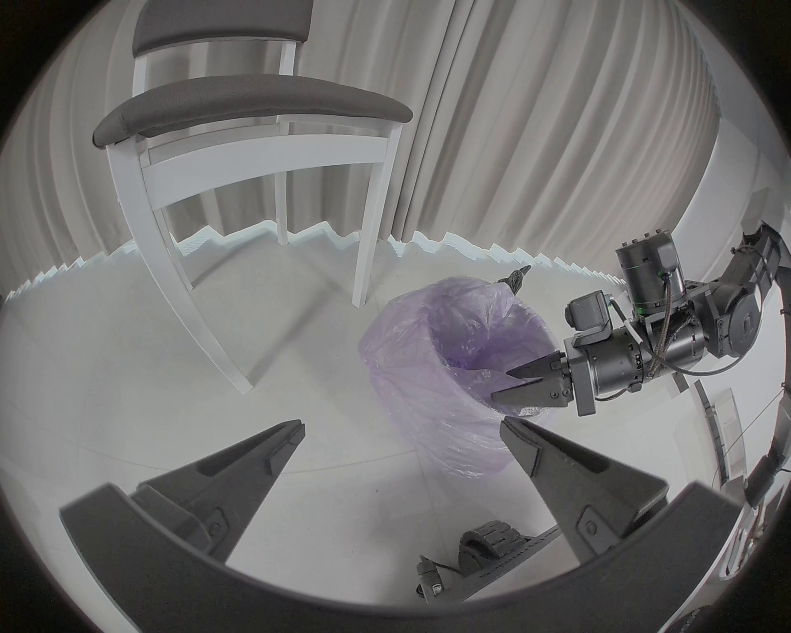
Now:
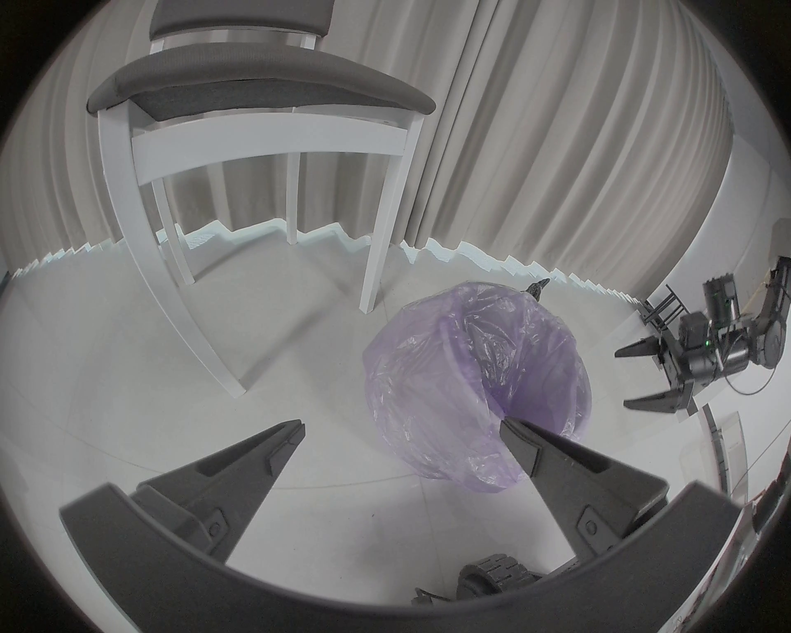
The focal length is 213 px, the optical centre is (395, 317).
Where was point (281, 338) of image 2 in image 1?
[281, 336]
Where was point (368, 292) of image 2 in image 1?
[360, 288]
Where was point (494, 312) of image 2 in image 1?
[472, 303]
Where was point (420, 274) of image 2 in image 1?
[408, 267]
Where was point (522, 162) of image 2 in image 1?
[502, 154]
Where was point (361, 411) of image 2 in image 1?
[360, 397]
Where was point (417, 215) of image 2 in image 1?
[402, 210]
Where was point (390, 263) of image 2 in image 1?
[379, 258]
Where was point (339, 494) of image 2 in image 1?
[345, 473]
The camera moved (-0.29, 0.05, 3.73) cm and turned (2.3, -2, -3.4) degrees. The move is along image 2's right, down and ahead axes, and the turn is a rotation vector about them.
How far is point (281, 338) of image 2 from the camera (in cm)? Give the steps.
Match in image 1: (281, 336)
Lens distortion: too large to triangulate
Estimated depth ≈ 42.2 cm
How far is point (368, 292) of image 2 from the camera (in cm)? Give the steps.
Match in image 1: (360, 288)
Lens distortion: small
Corrected for the turn = (360, 288) rotated by (-2.3, 2, 3.4) degrees = (369, 295)
Parallax in y = 295 − 292 = 3 px, too small to triangulate
Estimated depth ≈ 47.7 cm
